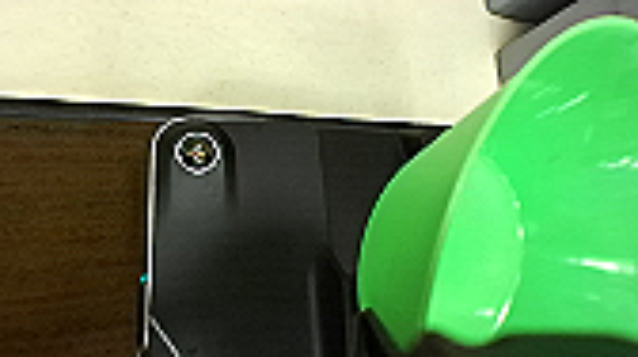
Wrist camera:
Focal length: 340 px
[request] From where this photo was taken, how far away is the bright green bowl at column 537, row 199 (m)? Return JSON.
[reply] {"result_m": 0.175}
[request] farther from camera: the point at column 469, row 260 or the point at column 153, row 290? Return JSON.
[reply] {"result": "point at column 153, row 290"}
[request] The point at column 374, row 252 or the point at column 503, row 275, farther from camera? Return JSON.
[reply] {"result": "point at column 503, row 275"}
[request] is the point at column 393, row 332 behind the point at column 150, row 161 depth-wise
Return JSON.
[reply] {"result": false}
